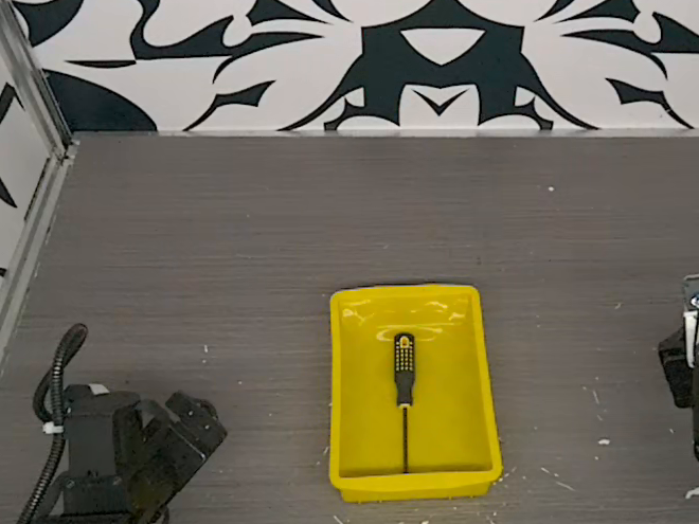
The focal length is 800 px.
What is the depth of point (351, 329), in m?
1.019
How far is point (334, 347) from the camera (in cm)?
91.7
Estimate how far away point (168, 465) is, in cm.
75.9
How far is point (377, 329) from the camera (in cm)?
102.1
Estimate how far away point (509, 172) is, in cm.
123.1
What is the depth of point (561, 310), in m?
1.034
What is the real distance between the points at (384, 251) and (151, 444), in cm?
43.0
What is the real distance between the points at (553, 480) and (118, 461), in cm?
47.5
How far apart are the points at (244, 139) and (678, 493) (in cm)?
79.3
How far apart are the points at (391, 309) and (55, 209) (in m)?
0.546
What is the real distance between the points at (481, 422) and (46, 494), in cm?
43.4
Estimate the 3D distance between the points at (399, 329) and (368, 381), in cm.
7.7
